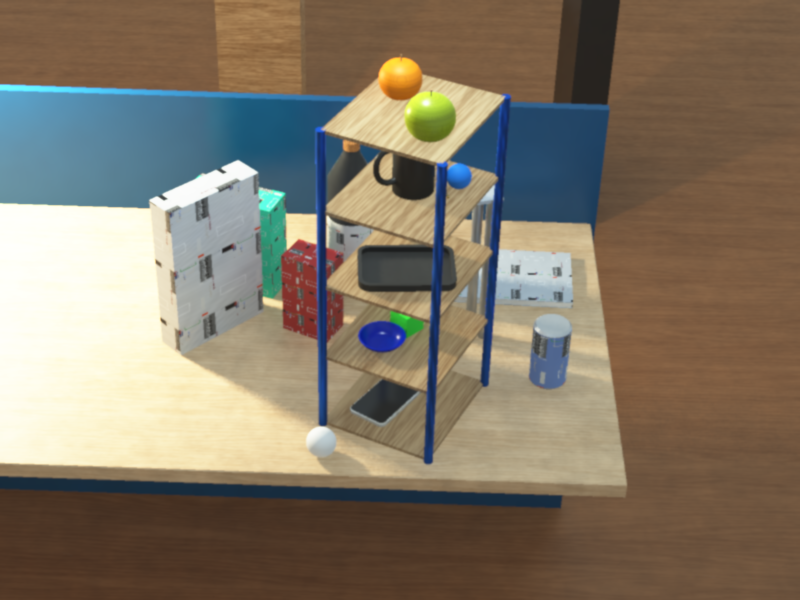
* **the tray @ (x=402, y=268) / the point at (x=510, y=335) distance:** 1.4 ft.
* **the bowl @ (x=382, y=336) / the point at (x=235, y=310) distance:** 1.2 ft.
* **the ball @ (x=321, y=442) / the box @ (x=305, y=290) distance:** 1.1 ft.
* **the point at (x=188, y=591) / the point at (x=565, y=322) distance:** 3.9 ft.
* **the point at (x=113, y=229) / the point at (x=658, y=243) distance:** 6.4 ft.
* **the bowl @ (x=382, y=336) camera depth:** 8.2 ft.
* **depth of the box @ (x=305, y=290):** 8.8 ft.
